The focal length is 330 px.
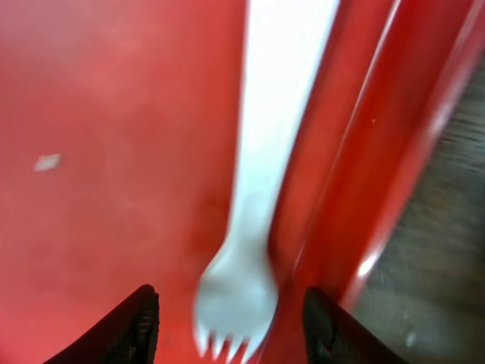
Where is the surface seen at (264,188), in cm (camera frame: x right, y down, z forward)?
(0.6, 0.2, 9.4)

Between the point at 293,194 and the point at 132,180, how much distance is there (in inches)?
1.96

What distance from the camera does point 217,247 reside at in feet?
0.35

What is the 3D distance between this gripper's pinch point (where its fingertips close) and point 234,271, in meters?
0.009

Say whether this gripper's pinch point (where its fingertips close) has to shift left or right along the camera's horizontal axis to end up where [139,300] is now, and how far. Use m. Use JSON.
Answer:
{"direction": "left", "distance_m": 0.022}

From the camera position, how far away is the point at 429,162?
0.306ft

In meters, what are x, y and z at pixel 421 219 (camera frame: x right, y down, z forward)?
(0.054, 0.011, 0.100)

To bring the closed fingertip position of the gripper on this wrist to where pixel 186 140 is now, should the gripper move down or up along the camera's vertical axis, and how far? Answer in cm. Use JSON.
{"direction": "up", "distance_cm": 4.6}

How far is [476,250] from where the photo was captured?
10.2 cm

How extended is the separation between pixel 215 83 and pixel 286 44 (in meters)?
0.02

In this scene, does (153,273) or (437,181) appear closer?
(437,181)

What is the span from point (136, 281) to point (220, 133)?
0.212ft

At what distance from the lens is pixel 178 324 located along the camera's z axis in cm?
12.5

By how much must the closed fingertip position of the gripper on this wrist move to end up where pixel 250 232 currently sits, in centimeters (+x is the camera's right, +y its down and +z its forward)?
(0.6, -1.9, 0.3)

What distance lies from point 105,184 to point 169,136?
2.8 centimetres

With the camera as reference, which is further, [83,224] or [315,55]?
[83,224]

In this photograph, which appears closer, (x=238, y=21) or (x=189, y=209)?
(x=238, y=21)

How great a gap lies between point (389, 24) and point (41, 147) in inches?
4.20

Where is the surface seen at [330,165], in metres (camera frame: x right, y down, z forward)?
(0.024, -0.005, 0.093)

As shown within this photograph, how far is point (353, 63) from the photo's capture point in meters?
0.08

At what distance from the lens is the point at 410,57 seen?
0.266 ft

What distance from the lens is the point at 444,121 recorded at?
88mm

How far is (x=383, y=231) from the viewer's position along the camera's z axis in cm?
10.0

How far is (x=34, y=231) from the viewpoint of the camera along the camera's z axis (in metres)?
0.12

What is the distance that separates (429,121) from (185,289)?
92 mm
